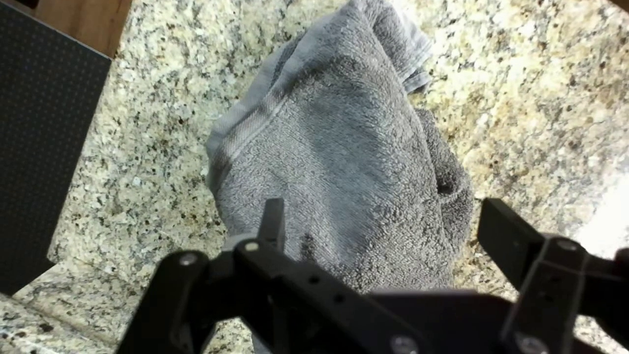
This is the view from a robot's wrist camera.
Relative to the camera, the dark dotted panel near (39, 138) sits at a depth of 1214 millimeters.
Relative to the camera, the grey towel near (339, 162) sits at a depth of 278 millimeters.
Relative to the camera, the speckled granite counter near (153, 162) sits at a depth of 365 millimeters.
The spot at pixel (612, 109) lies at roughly 329 millimeters from the camera.
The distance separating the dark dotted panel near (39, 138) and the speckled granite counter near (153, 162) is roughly 1150 millimeters.
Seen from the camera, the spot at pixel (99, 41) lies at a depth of 1106 millimeters.
